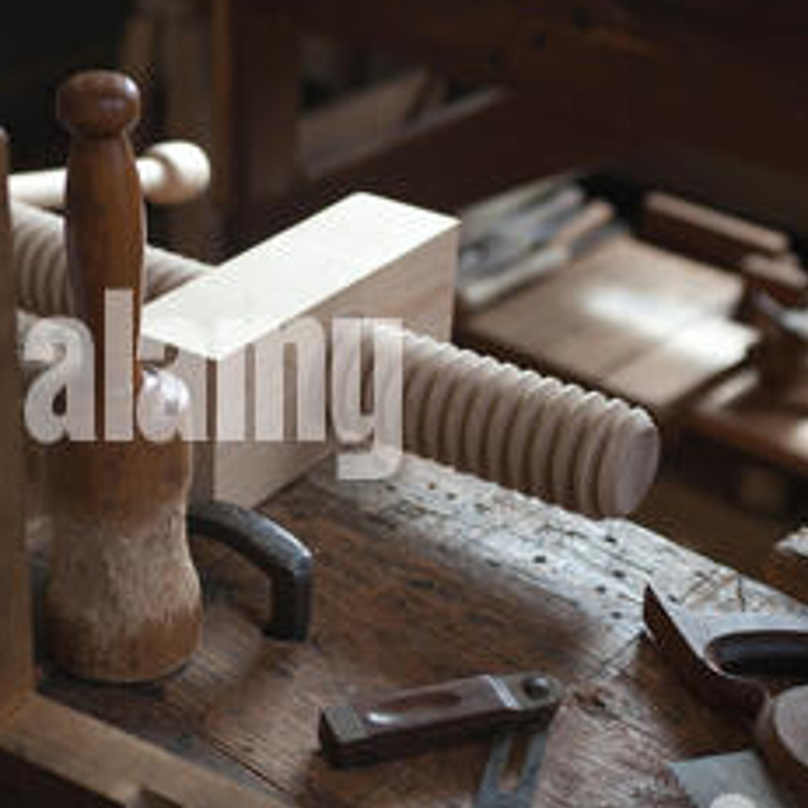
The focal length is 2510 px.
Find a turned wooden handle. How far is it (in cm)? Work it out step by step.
Location: (103, 204)
Edges: (96, 71), (103, 386)
Size in the image = sqrt((103 - 96)^2 + (386 - 71)^2) = 315 px
Real size: about 16.0 cm
Depth = focal length * real size / size in the image = 2510 * 16.0 / 315 = 127.5 cm
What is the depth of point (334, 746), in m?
1.37
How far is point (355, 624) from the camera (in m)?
1.49
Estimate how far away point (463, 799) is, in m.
1.35
